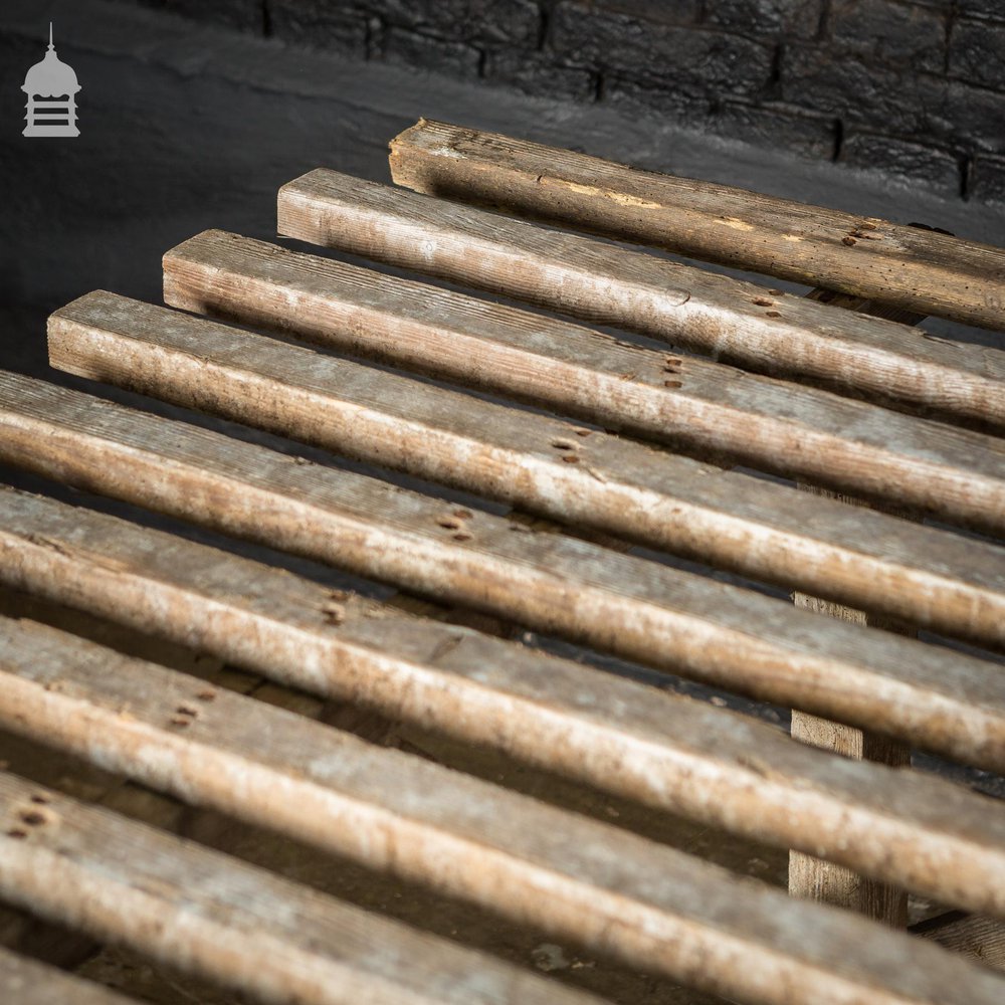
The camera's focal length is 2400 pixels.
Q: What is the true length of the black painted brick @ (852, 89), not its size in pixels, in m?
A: about 0.21 m
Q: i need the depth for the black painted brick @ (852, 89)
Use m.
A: about 3.33 m
